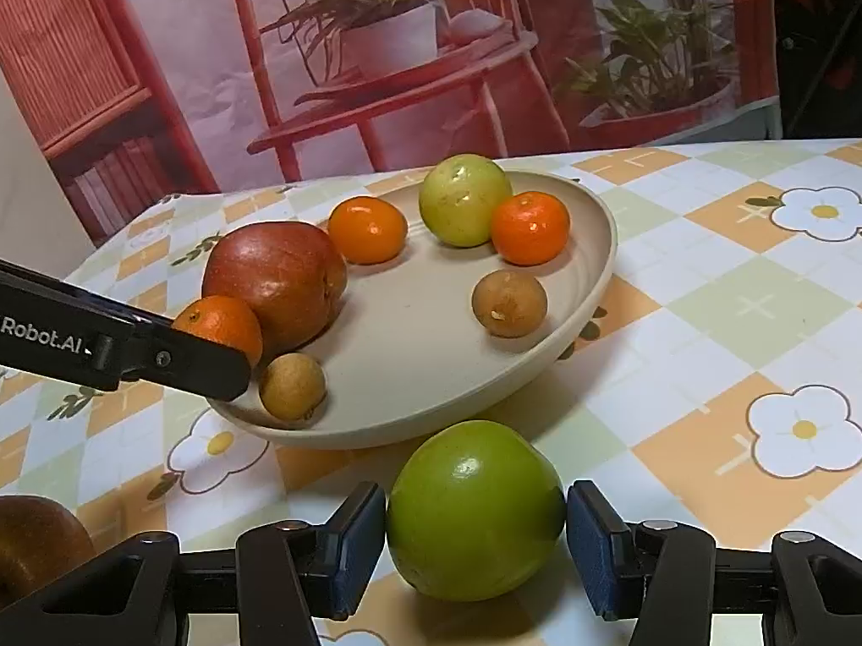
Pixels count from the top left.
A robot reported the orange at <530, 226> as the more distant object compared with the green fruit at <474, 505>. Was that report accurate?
Yes.
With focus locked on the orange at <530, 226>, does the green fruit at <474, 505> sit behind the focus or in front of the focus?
In front of the focus.
